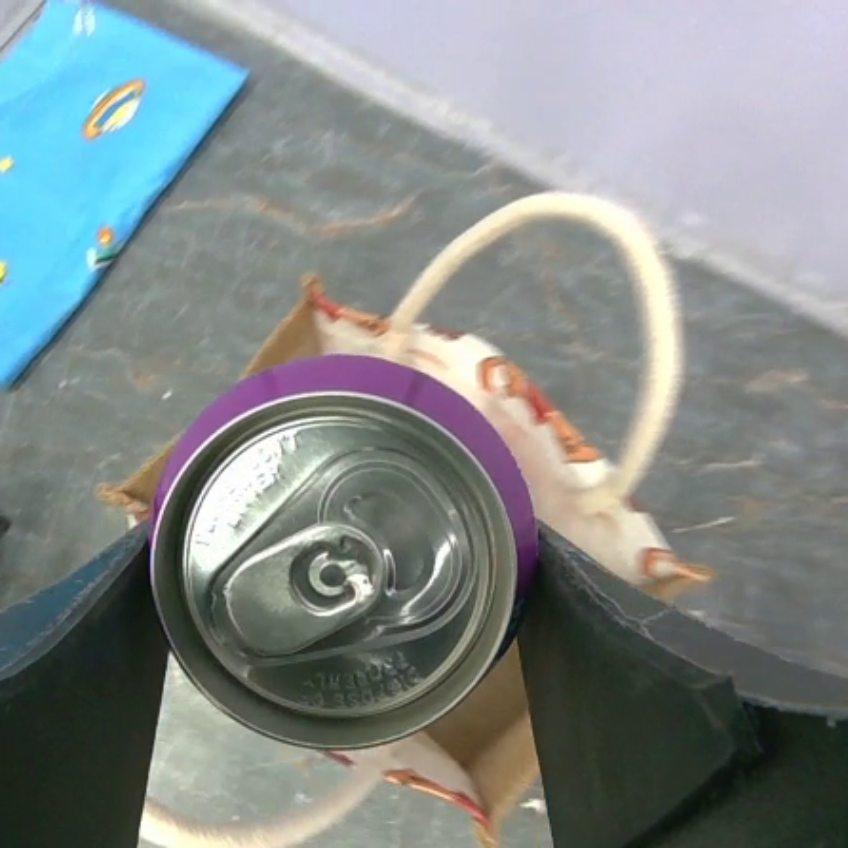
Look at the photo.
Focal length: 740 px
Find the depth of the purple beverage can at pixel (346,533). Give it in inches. 4.4 in
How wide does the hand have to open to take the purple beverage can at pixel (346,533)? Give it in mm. 58 mm
